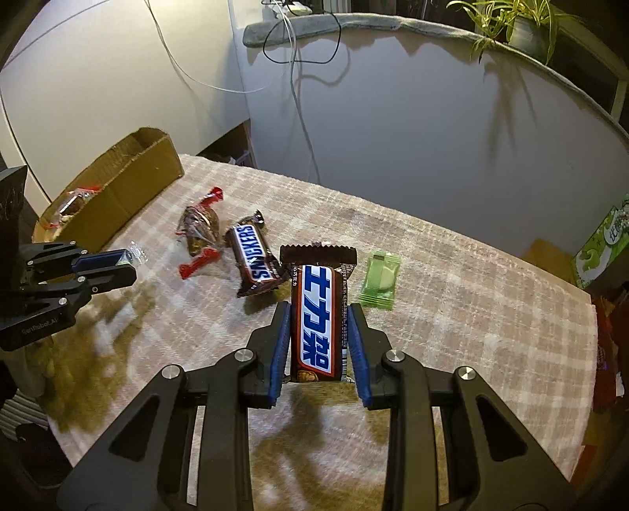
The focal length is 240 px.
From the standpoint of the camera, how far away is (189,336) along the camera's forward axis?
15.6 cm

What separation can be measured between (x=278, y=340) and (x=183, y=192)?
0.828 ft

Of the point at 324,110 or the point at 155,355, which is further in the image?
the point at 324,110

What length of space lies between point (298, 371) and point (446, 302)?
122 mm

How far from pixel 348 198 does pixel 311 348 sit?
16.4 centimetres

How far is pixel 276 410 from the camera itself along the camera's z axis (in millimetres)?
125

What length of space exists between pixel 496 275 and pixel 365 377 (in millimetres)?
170

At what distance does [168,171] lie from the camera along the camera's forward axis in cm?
26.4

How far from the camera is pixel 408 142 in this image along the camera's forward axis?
1.719 feet

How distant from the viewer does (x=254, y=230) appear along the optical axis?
0.627ft

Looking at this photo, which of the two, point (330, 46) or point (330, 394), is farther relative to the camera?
point (330, 46)

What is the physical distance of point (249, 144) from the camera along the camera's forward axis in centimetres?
77.7

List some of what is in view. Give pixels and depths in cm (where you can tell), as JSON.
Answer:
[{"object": "red-ended wrapped cake", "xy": [201, 232], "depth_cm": 18.2}, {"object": "wrapper", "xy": [136, 252]}, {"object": "green carton", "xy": [606, 244]}, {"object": "green packet", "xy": [379, 279], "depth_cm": 17.3}]

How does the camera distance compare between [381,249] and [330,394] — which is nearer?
[330,394]

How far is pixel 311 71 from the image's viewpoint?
0.494 metres

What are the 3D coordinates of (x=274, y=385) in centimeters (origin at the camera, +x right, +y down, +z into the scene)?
(-1.3, 4.4, 6.8)

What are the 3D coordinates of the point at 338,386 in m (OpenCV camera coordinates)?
(0.014, 0.086, 0.133)

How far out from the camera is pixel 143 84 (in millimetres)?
337
